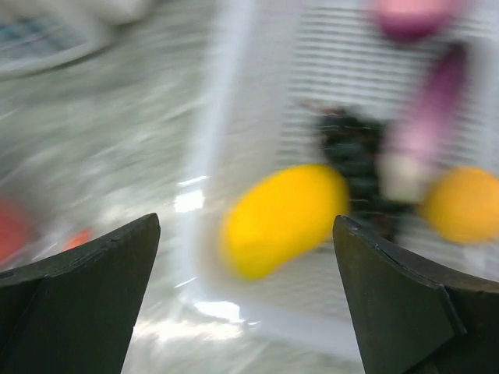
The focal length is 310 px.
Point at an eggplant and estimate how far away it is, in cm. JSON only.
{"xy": [415, 139], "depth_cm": 25.1}
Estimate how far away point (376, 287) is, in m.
0.097
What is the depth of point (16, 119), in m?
0.351
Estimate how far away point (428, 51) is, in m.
0.295
